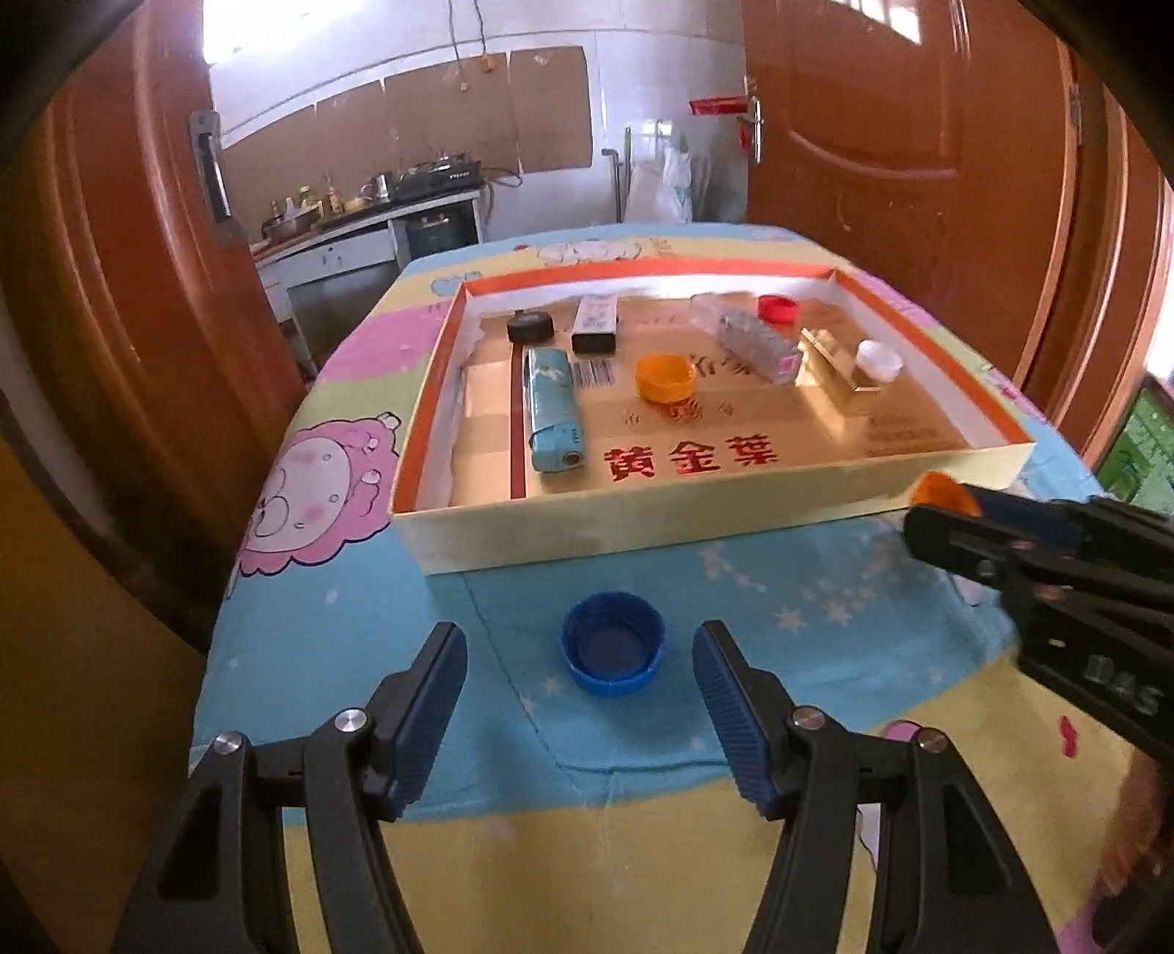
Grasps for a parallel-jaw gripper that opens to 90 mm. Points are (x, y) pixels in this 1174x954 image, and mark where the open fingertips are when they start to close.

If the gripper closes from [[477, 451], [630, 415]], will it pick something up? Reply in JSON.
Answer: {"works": true}

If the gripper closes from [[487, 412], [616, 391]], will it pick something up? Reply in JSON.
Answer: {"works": true}

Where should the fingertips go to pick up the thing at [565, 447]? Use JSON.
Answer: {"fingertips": [[507, 418], [599, 405]]}

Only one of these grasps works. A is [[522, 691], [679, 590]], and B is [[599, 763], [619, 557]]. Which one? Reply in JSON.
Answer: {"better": "A", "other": "blocked"}

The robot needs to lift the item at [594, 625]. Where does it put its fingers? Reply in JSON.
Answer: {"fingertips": [[527, 651], [700, 646]]}

